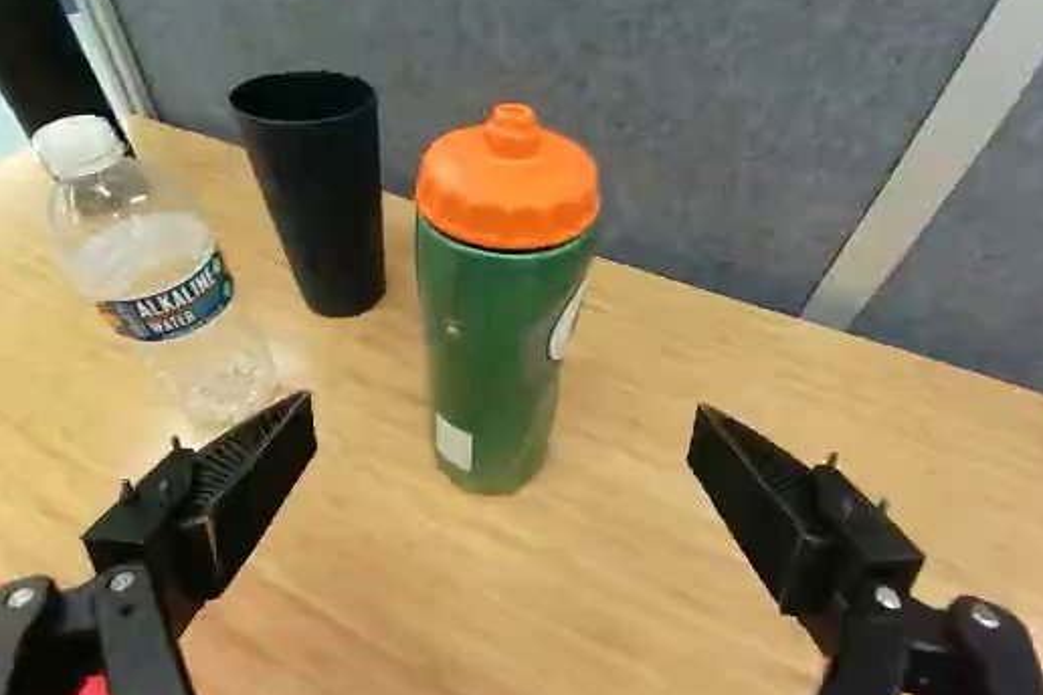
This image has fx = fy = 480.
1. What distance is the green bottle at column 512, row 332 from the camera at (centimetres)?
19.3
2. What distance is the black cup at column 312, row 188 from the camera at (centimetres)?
30.5
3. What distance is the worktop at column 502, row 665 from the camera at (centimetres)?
23.2
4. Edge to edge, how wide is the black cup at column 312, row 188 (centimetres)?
7.5
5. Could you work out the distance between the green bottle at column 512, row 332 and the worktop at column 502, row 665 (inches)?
6.6
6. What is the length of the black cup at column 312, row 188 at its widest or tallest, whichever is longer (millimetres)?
174
